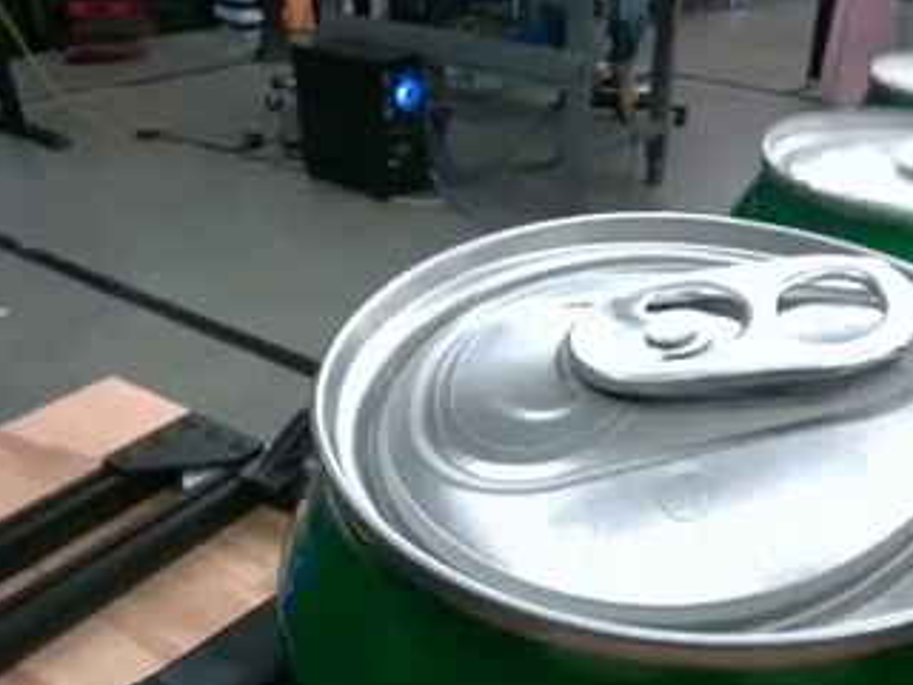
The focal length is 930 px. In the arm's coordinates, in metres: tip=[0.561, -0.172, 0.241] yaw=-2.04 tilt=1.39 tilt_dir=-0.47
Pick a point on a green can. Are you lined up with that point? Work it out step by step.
Green can: pixel (686, 612)
Spot straight below the gripper: (678, 614)
Error right in the image ≈ -0.004 m
Error up in the image ≈ -0.040 m
Image right, in the arm's axes = (cos(yaw), sin(yaw)) = (cos(-2.04), sin(-2.04)) = (-0.452, -0.892)
Image up, in the arm's axes = (-sin(yaw), cos(yaw)) = (0.892, -0.452)
Move = error right * image right + error up * image up = -0.004 * (-0.452, -0.892) + (-0.040) * (0.892, -0.452) = (-0.034, 0.022) m
Goal = tip + move = (0.561, -0.172) + (-0.034, 0.022) = (0.527, -0.150) m
Distance to move = sqrt((-0.034)^2 + 0.022^2) = 0.040 m
Lined up (within 0.02 m)? 0.040 >= 0.02, so no
